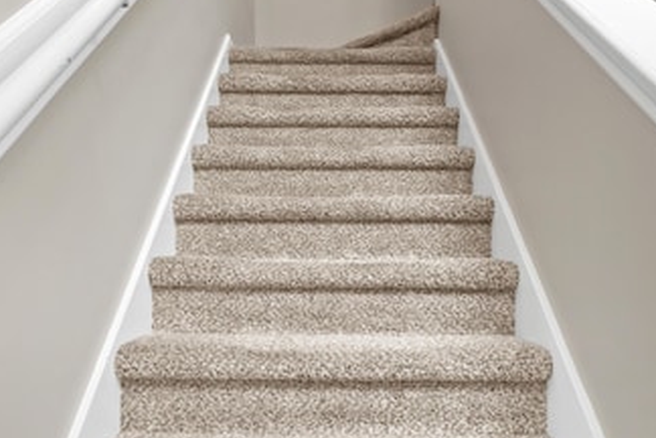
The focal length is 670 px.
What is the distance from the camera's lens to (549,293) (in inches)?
52.5

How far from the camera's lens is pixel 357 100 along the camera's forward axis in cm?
239

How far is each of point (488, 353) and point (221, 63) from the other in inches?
63.5

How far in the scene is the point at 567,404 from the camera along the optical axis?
3.85 feet

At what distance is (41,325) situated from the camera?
103 centimetres

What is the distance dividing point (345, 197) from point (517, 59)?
546 millimetres

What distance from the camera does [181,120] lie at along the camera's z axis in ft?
6.20

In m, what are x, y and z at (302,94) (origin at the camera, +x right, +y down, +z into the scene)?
(-0.09, -0.44, 2.42)

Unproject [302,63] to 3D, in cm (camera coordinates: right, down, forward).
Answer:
(-10, -60, 268)

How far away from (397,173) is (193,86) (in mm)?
662

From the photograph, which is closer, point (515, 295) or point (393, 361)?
point (393, 361)

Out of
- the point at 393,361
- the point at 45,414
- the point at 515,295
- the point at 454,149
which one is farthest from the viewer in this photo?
the point at 454,149

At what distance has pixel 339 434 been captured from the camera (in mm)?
1238

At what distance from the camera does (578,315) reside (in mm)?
1199

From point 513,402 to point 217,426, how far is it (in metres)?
0.57

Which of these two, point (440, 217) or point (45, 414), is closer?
point (45, 414)

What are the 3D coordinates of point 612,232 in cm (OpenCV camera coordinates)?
(46, 2, 107)

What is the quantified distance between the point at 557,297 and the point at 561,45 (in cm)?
48

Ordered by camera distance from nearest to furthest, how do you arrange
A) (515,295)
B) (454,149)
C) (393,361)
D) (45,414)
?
(45,414), (393,361), (515,295), (454,149)

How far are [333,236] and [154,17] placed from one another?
675 mm

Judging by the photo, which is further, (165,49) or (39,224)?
(165,49)

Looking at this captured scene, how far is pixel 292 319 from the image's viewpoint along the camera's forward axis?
150 centimetres

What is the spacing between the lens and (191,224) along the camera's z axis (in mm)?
1728
